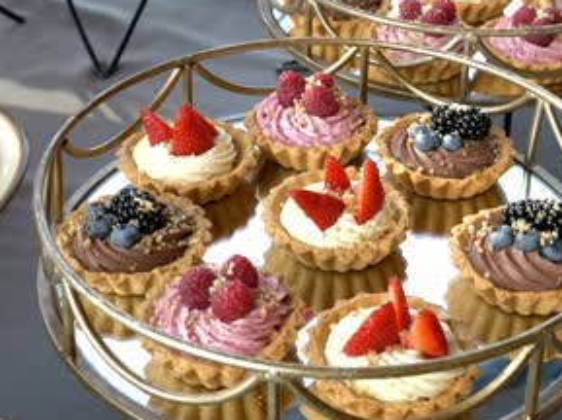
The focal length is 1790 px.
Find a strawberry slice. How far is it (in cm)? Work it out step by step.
Position in the image: (368, 193)
Edges: (364, 222), (372, 162)
Size in the image = sqrt((372 - 364)^2 + (222 - 162)^2) = 61 px
True size: about 3.2 cm
Distance = focal length * true size / size in the image = 1790 * 3.2 / 61 = 93.9 cm
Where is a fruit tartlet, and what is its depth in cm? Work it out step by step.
Position in the image: (387, 347)
Edges: (310, 329), (473, 382)
Size in the image = sqrt((473 - 310)^2 + (382 - 329)^2) = 171 px
True size: about 7.9 cm
Distance = focal length * true size / size in the image = 1790 * 7.9 / 171 = 82.7 cm
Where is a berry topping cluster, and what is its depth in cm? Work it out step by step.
Position in the image: (399, 329)
Edges: (356, 329), (442, 329)
Size in the image = 442 - 356 = 86 px
True size: about 3.9 cm
Distance = focal length * true size / size in the image = 1790 * 3.9 / 86 = 81.2 cm
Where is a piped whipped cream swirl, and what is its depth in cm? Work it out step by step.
Position in the image: (386, 358)
Edges: (327, 339), (446, 389)
Size in the image = sqrt((446 - 327)^2 + (389 - 339)^2) = 129 px
True size: about 5.9 cm
Distance = focal length * true size / size in the image = 1790 * 5.9 / 129 = 81.9 cm
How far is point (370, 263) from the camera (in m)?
0.924
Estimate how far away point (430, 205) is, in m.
0.983
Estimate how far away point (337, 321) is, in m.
0.864
